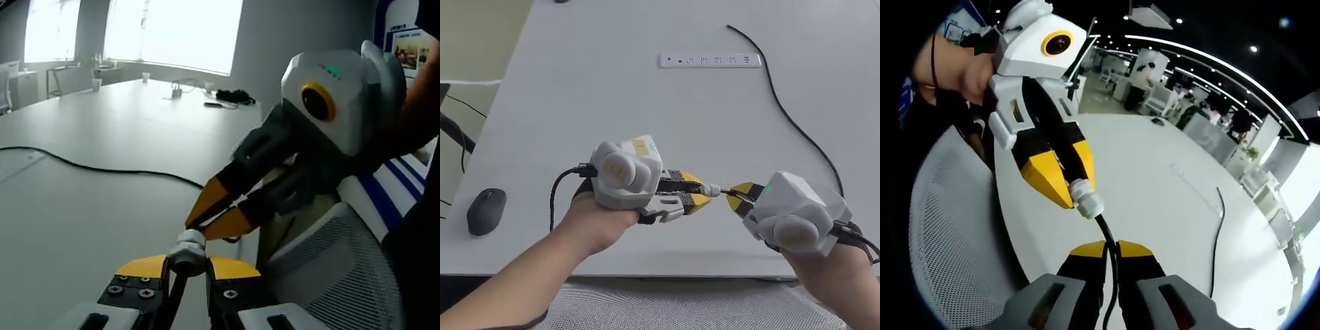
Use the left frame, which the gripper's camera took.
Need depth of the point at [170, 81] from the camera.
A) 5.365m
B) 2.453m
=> B)
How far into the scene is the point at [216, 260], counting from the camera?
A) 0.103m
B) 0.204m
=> A)
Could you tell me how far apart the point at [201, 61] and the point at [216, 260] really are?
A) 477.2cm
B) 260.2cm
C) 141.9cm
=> B)
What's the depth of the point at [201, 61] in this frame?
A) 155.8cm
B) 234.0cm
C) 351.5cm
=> B)
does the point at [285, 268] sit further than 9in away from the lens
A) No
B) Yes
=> B)
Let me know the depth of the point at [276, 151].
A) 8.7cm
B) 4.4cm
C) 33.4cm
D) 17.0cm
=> D)
